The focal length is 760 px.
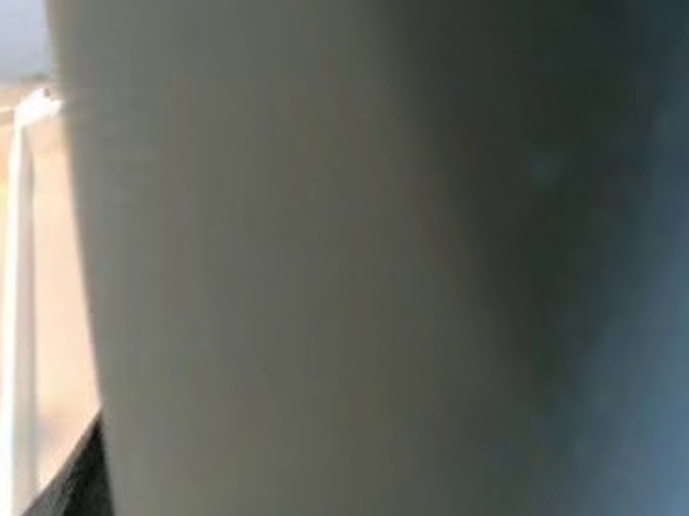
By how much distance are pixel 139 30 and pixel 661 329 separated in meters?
0.040

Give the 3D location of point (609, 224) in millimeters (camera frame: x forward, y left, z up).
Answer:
(50, -17, 2)

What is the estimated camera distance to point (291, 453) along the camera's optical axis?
0.186 feet

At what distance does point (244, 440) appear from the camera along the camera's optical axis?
5.8 centimetres

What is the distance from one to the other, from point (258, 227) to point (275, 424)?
0.049 feet

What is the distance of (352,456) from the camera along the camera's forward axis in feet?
0.182

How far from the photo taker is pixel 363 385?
0.054 meters

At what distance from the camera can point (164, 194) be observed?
2.17 inches

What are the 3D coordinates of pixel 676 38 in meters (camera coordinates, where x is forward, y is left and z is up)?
(0.047, -0.020, 0.013)

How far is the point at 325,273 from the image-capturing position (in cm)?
5.3

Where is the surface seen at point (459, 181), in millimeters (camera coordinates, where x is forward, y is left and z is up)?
(49, -7, 5)

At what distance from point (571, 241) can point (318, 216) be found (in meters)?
0.017

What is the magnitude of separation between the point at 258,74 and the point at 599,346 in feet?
0.096

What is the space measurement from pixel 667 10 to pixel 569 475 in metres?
0.032

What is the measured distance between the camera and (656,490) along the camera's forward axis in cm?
5.7

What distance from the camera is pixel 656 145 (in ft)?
0.159

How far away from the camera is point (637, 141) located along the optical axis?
4.8 centimetres

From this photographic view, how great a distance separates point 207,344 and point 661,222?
0.107 ft
